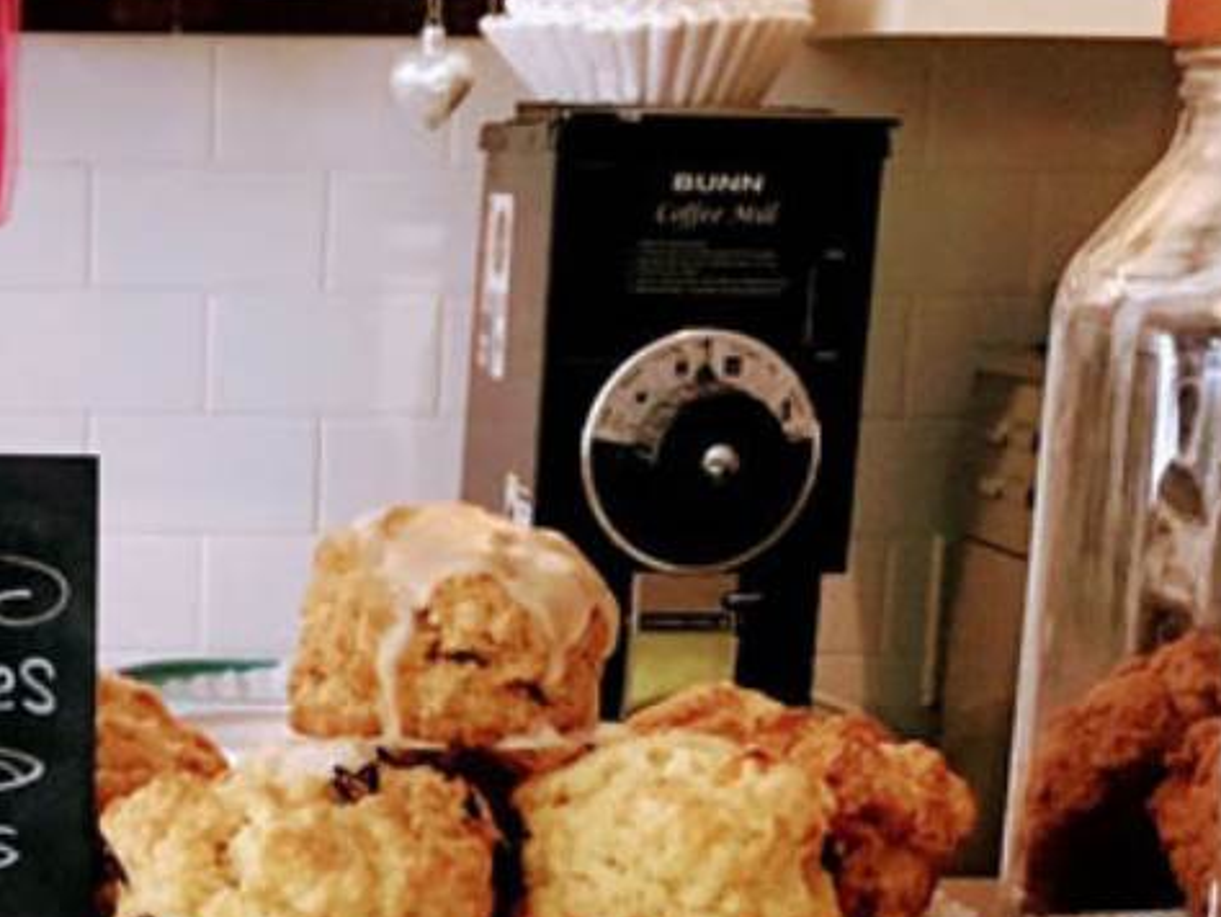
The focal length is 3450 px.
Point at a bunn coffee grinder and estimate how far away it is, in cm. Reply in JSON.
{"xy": [681, 367], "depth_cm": 149.0}
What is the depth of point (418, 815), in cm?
85.3
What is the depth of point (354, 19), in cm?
178.1
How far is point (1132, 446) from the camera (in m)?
0.951
